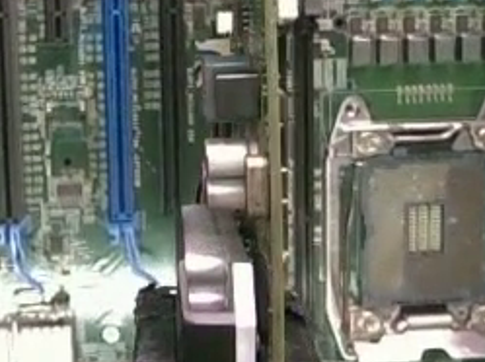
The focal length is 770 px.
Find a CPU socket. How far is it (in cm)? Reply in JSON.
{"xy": [423, 234], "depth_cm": 29.4}
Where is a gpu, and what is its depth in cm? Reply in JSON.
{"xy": [230, 261], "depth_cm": 12.3}
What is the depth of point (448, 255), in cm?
29.4
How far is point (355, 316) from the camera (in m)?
0.293
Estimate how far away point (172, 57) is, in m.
0.281
